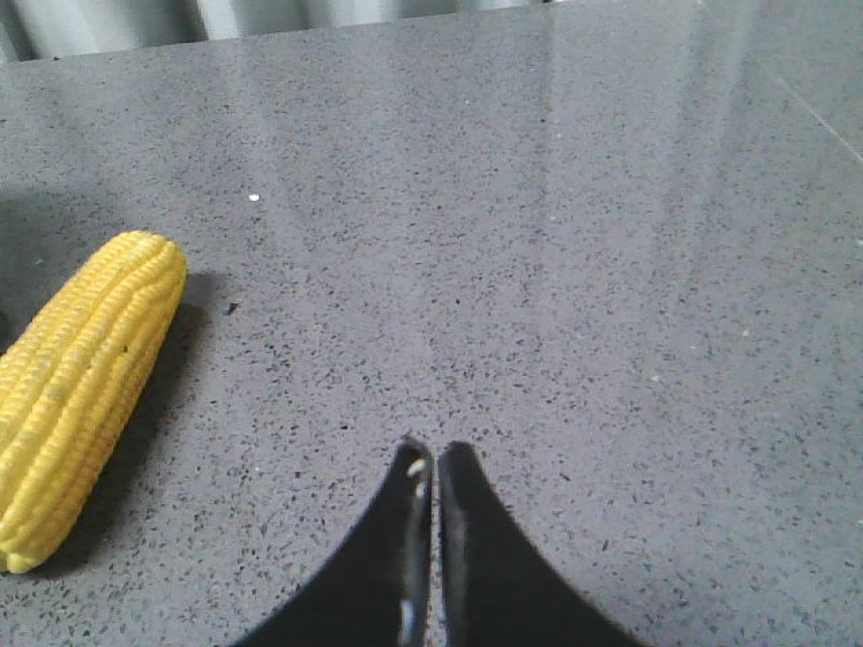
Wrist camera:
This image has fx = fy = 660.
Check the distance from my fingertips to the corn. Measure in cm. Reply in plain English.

The Euclidean distance from the gripper fingertips to the corn is 18.4cm.

